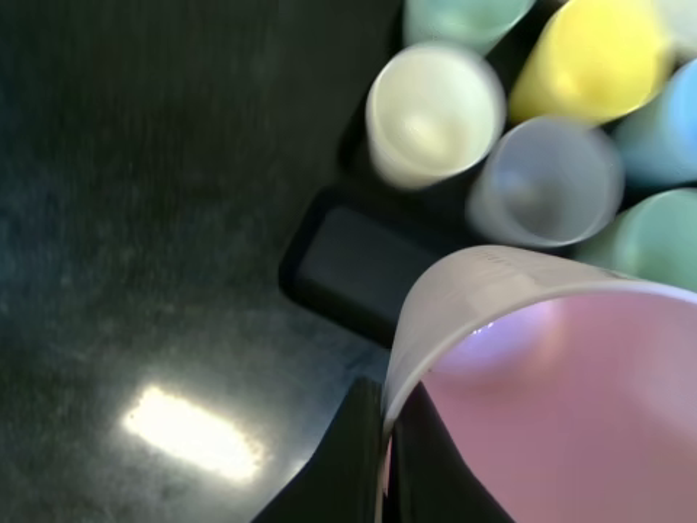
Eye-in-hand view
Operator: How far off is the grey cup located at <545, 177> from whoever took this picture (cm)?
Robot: 28.6
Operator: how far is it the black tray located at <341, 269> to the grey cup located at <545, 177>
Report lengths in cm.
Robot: 14.8
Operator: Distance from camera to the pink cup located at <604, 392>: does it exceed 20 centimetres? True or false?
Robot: False.
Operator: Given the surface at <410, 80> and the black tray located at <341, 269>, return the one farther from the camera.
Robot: black tray located at <341, 269>
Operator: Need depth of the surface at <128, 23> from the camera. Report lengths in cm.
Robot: 34.7
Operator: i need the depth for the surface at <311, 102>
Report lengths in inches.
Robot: 13.7
